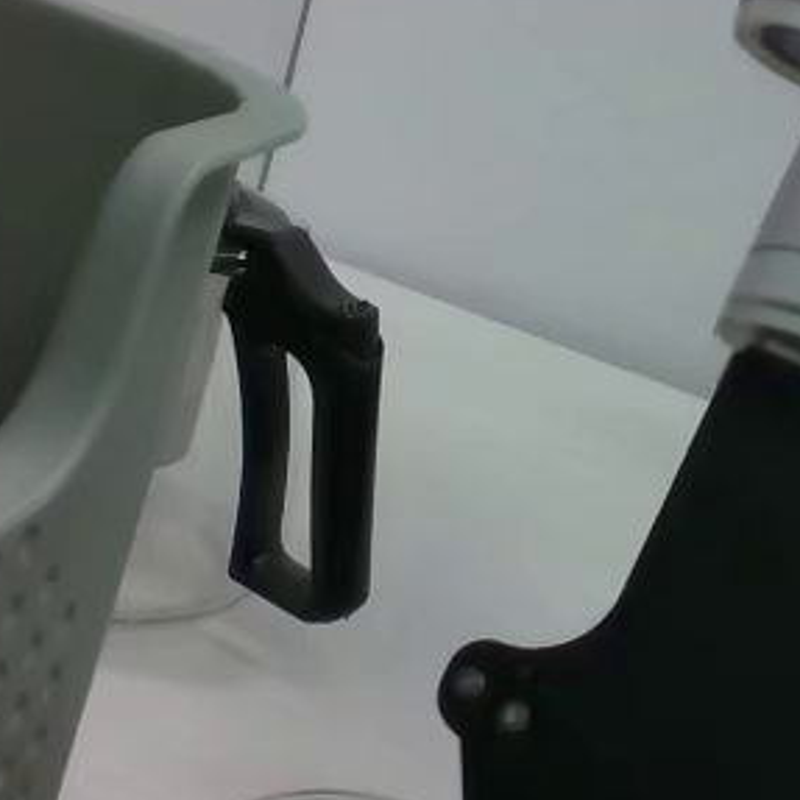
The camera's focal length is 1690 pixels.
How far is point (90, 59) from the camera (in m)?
0.276
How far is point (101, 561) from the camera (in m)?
0.250
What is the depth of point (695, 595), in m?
0.287
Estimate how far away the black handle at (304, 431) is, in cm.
46.8
